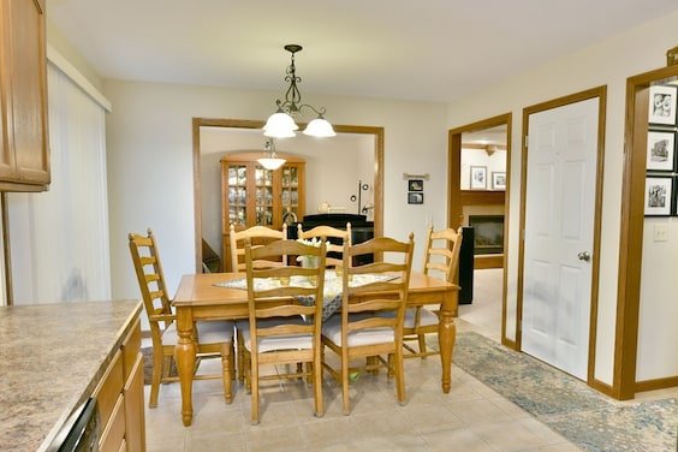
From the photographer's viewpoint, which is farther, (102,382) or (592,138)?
(592,138)

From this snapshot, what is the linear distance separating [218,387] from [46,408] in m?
2.34

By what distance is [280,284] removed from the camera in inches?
116

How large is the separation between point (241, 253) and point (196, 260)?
0.96 metres

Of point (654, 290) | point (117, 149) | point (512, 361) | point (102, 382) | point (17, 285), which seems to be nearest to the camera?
point (102, 382)

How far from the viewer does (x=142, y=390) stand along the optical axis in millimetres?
1972

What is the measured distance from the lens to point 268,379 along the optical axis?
8.92ft

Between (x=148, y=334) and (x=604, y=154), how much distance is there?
4112mm

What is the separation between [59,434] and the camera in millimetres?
891

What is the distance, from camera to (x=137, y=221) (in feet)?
14.3

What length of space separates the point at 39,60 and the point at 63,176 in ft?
4.62

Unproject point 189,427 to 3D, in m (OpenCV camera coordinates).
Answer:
(-0.84, 1.13, 2.60)

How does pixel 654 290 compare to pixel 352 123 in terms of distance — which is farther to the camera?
pixel 352 123

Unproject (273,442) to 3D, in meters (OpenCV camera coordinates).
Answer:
(-0.34, 1.15, 2.42)

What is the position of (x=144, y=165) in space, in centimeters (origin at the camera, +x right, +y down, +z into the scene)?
(-179, -56, 434)

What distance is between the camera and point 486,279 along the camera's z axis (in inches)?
296

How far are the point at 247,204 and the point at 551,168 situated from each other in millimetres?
4871

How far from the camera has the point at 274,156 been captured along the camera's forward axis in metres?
6.56

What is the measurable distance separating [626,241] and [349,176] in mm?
5647

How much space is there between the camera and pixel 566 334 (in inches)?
132

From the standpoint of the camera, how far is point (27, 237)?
8.06 ft

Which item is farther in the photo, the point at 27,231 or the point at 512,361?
the point at 512,361

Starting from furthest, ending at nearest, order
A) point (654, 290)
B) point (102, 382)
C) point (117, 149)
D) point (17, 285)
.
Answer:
point (117, 149), point (654, 290), point (17, 285), point (102, 382)
